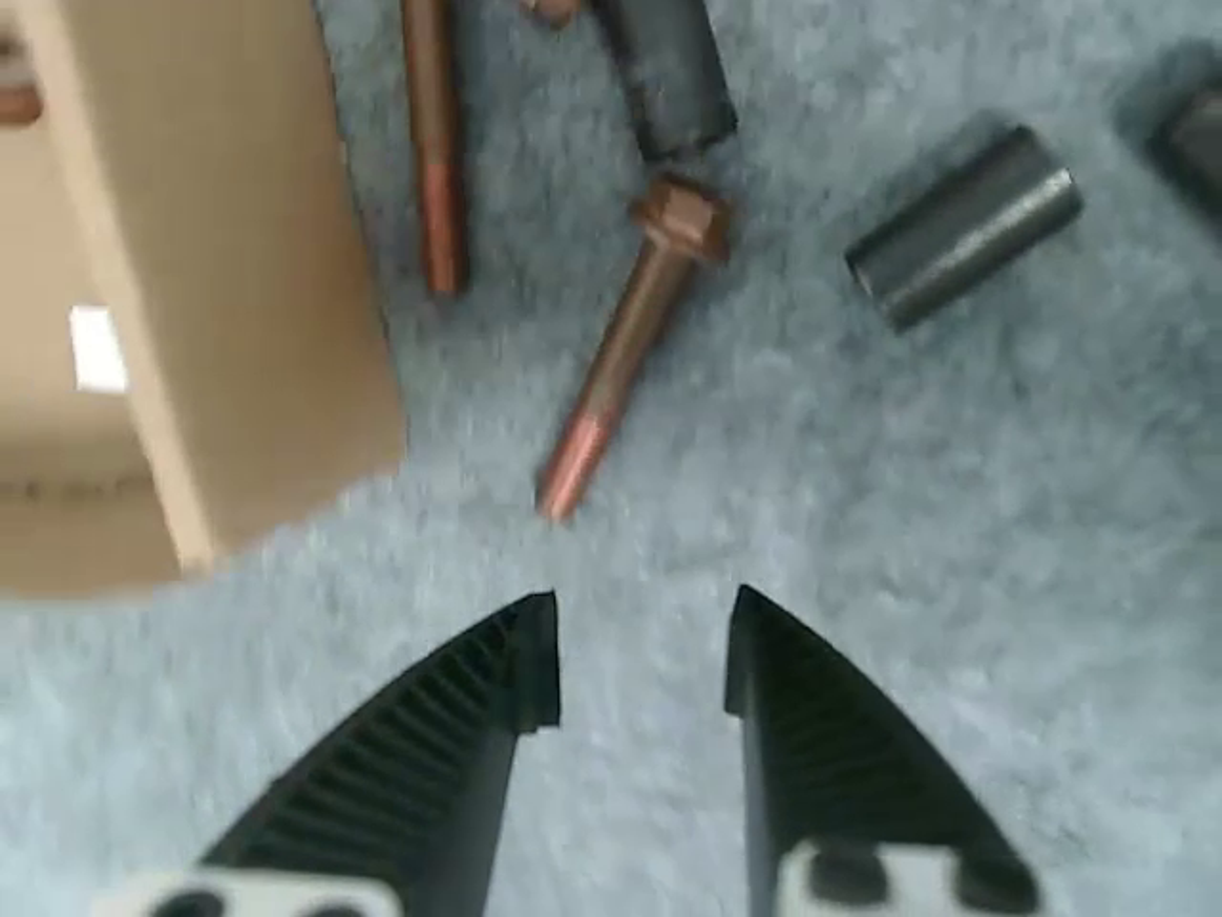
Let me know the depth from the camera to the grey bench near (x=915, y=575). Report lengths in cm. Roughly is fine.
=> 17 centimetres.
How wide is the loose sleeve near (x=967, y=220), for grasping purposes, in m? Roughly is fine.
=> 0.02 metres.
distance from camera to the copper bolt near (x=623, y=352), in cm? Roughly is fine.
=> 17 centimetres.
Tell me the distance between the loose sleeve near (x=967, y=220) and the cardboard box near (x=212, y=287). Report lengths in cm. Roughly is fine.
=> 12 centimetres.
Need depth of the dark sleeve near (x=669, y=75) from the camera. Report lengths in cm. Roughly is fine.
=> 14 centimetres.
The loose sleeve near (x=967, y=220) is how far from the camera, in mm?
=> 138 millimetres.
